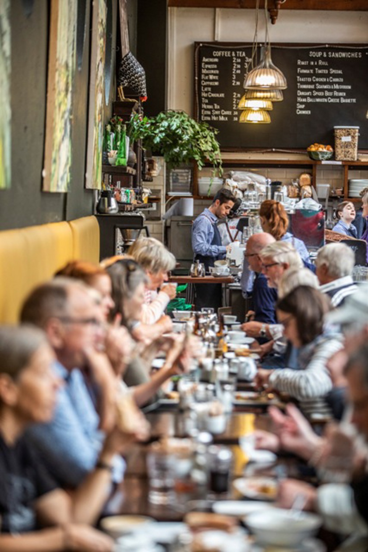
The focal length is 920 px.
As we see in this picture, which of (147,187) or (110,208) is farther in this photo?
(147,187)

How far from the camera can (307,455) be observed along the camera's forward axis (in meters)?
2.74

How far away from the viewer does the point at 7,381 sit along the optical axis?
7.11 ft

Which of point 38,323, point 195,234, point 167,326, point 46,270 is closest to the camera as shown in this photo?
point 38,323

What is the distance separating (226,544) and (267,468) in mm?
717

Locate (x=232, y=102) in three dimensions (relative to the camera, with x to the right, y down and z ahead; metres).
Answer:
(0.68, -2.45, 12.98)

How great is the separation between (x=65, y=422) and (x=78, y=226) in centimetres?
356

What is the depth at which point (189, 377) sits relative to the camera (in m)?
4.40

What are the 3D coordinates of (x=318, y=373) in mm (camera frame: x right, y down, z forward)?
(525, 381, 3592)

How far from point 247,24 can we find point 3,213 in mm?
9588

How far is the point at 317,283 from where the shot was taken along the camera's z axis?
4.93m

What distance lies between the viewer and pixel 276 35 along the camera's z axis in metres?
13.0

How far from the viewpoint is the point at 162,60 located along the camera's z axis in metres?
12.5

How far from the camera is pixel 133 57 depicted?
9.62m

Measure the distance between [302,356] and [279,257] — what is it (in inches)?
76.7

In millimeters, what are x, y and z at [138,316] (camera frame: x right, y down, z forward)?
(-257, 227, 5172)

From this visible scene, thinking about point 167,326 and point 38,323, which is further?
point 167,326

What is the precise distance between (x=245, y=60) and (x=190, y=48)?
804 millimetres

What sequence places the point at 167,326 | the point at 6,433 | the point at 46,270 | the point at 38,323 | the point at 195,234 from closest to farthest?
the point at 6,433 < the point at 38,323 < the point at 46,270 < the point at 167,326 < the point at 195,234

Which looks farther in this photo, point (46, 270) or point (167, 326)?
point (167, 326)

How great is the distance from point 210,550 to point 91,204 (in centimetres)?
602

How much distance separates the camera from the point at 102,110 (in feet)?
26.0

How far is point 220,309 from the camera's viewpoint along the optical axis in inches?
265
